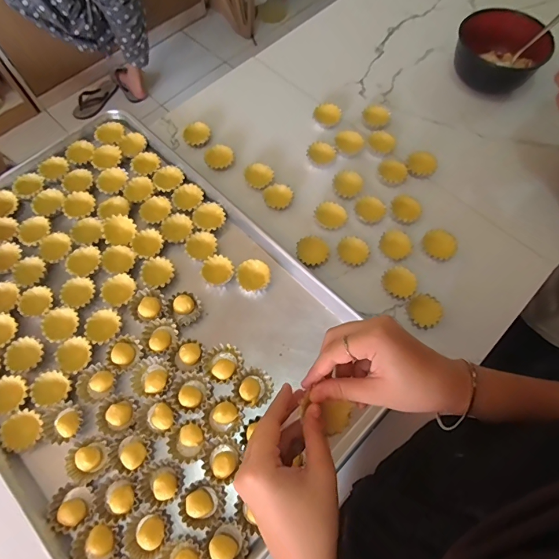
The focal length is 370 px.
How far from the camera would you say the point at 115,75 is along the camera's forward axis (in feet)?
5.839

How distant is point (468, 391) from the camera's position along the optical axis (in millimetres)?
281

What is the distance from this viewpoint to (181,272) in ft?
1.697

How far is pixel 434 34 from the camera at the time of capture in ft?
2.320

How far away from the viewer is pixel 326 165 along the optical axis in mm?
573

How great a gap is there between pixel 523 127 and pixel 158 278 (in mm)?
607

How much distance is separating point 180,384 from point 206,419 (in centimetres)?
5.1

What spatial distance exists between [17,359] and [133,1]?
1.523 metres

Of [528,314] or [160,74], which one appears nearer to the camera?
[528,314]

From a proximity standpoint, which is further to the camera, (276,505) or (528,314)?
(528,314)

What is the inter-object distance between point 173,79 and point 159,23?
0.990 ft

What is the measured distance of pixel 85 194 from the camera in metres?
0.546

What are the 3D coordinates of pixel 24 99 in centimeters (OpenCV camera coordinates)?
(-110.5, -78.2, 162.2)

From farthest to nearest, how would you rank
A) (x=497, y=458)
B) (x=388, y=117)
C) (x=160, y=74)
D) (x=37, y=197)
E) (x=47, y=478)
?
(x=160, y=74)
(x=388, y=117)
(x=37, y=197)
(x=47, y=478)
(x=497, y=458)

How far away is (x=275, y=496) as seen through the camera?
0.838ft

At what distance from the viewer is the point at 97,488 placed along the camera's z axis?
40.0 cm

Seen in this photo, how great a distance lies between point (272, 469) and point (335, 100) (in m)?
0.606

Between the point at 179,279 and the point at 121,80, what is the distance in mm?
1679

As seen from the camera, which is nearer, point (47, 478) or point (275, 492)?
point (275, 492)

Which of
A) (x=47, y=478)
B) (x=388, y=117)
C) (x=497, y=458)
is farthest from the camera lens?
(x=388, y=117)

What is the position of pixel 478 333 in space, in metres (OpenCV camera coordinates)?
(0.247, 0.067, 0.466)

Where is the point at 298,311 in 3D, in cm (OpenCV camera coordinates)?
(2.5, 4.2, 48.5)

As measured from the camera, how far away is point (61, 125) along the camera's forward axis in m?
1.697
